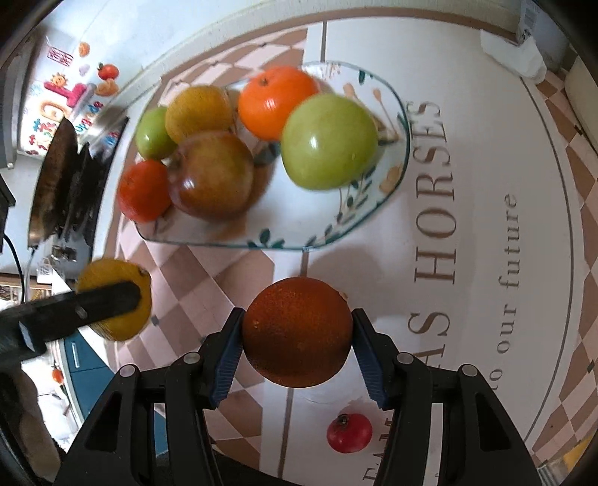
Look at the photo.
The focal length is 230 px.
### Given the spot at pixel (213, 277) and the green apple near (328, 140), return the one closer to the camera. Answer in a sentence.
Comparing the spot at pixel (213, 277) with the green apple near (328, 140), the nearer to the camera is the green apple near (328, 140).

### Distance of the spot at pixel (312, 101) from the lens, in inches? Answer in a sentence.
Along the camera's viewing axis, the spot at pixel (312, 101) is 4.0 in out.

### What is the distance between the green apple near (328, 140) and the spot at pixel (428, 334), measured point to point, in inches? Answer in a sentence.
The actual distance between the green apple near (328, 140) and the spot at pixel (428, 334) is close to 5.0 in.

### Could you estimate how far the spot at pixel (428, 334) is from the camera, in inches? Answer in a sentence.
Looking through the camera, the spot at pixel (428, 334) is about 4.8 in away.

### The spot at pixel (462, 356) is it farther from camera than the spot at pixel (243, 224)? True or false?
False.

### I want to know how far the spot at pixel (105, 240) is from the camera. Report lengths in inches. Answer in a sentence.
The camera depth at the spot at pixel (105, 240) is 11.1 in.

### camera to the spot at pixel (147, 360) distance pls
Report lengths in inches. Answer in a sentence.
The camera is separated from the spot at pixel (147, 360) by 8.5 in.

